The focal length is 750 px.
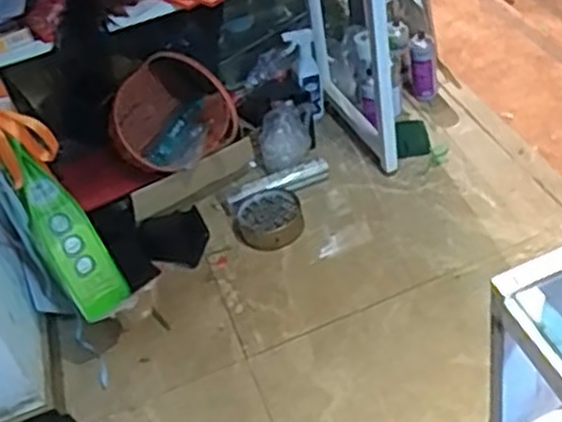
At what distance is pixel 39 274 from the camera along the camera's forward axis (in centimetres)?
140.3

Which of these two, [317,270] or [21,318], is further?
[317,270]

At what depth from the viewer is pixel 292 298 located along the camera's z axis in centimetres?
148.5

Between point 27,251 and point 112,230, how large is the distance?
192 millimetres

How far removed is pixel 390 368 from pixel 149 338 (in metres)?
0.46

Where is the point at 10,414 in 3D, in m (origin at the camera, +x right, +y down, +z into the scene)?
(-0.448, 0.337, 1.329)

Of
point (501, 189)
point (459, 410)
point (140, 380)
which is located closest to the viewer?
point (459, 410)

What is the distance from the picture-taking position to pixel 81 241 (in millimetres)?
1293

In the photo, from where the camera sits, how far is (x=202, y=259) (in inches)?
62.03

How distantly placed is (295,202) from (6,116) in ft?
2.08

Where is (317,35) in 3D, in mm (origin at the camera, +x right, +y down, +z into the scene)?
(86, -407, 1719)

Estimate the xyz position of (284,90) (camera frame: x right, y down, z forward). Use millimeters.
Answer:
(11, -281, 1748)

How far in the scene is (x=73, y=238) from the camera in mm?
1288

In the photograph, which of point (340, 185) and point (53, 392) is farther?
point (340, 185)

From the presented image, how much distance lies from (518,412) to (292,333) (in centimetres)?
88.0

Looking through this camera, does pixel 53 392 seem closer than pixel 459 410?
No

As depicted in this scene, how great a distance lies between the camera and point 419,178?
165.0cm

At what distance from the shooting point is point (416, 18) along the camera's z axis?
202.2 cm

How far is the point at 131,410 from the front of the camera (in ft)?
4.50

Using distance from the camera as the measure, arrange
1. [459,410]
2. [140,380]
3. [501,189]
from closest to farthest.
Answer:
[459,410] < [140,380] < [501,189]

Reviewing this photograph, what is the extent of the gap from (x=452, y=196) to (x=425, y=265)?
7.51 inches

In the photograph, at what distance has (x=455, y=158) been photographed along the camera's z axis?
1694mm

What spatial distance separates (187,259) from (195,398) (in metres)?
0.36
